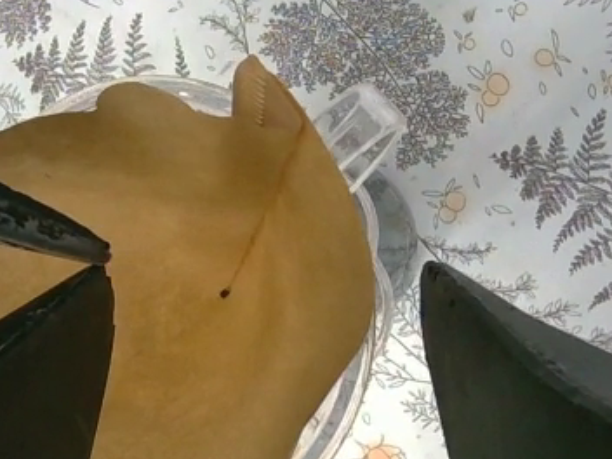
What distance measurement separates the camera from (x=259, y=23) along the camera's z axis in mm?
363

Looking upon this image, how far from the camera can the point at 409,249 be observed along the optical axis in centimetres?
34.5

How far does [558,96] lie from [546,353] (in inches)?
10.21

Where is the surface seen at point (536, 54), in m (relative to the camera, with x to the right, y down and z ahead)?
(0.110, -0.084, 0.327)

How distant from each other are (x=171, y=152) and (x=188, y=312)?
63 millimetres

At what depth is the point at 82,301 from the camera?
124mm

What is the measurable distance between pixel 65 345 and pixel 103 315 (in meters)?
0.025

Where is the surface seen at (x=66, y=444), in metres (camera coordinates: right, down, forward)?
(-0.041, 0.036, 0.115)

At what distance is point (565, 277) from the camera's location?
1.069 ft

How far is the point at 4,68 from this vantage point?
0.407m

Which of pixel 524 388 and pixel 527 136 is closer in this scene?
pixel 524 388

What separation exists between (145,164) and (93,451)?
0.220ft

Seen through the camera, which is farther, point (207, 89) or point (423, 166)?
point (207, 89)

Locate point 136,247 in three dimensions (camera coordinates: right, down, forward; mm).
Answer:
(-43, 5, 172)

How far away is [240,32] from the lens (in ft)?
1.199

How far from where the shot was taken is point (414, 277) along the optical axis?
344mm

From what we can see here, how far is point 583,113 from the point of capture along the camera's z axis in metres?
0.322

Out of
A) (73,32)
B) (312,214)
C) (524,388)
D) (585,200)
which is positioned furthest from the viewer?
(73,32)

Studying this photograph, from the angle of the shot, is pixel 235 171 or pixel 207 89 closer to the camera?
pixel 235 171

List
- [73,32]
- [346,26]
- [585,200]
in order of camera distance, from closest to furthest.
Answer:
[585,200] < [346,26] < [73,32]

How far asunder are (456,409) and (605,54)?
0.251 m

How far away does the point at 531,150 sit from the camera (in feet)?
1.077

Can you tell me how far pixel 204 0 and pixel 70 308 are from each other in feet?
0.954
